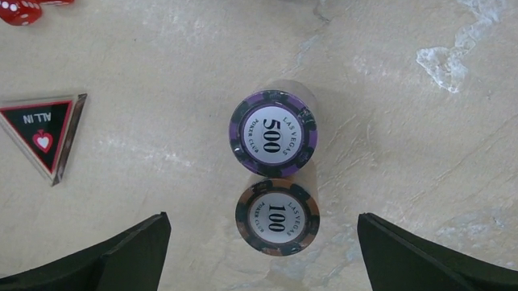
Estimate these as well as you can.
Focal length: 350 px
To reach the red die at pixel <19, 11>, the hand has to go left.
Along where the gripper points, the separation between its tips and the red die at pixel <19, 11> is 123mm.
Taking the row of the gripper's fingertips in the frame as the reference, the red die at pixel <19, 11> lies above it.
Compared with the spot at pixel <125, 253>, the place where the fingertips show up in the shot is higher.
